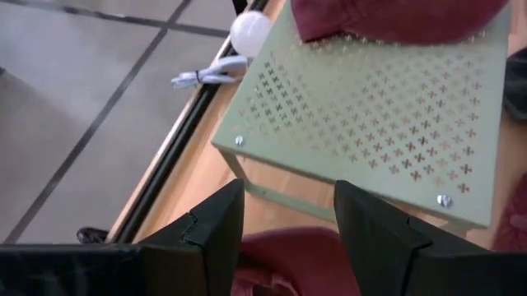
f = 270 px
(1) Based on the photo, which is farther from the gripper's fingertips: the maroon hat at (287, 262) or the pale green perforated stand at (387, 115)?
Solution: maroon hat
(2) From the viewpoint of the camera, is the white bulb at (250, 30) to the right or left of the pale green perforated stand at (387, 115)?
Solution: left
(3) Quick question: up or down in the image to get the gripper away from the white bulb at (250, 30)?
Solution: down
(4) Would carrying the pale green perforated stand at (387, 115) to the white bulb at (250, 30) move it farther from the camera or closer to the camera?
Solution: farther
